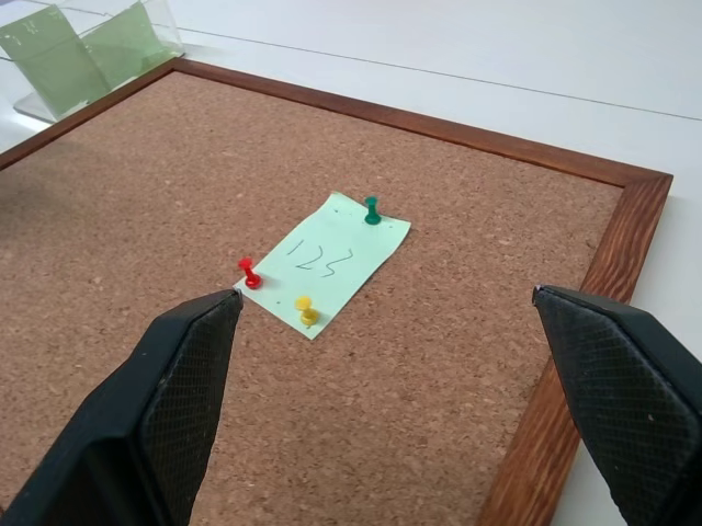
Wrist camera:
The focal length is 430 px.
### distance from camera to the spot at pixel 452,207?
21.8 centimeters

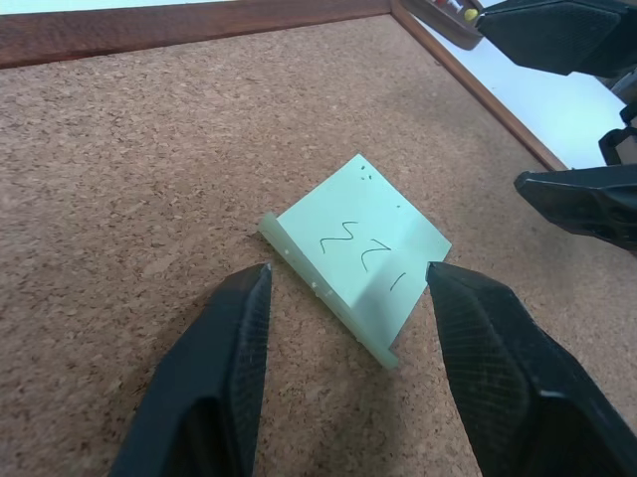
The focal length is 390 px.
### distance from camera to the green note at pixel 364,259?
12.7 centimeters

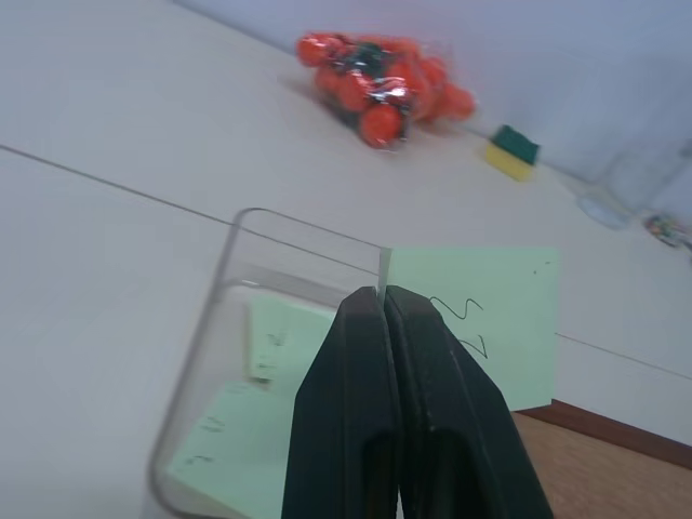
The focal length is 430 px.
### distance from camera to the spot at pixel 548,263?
14.0 centimeters

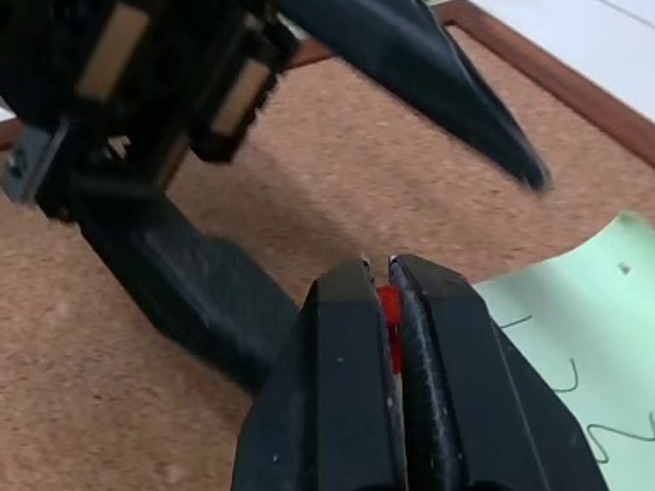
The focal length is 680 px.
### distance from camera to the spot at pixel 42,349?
19.3 centimeters

